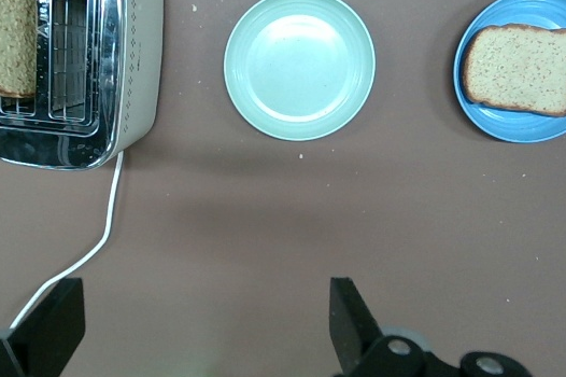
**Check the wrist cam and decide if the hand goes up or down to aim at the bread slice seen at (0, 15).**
up

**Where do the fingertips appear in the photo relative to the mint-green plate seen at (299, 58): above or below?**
below

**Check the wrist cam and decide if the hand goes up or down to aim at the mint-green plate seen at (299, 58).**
up

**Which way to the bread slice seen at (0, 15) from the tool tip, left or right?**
left

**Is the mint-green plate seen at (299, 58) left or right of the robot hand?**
right

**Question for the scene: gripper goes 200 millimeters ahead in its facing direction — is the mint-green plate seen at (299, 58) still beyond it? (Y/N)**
Y

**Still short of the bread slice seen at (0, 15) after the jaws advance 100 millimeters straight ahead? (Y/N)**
Y

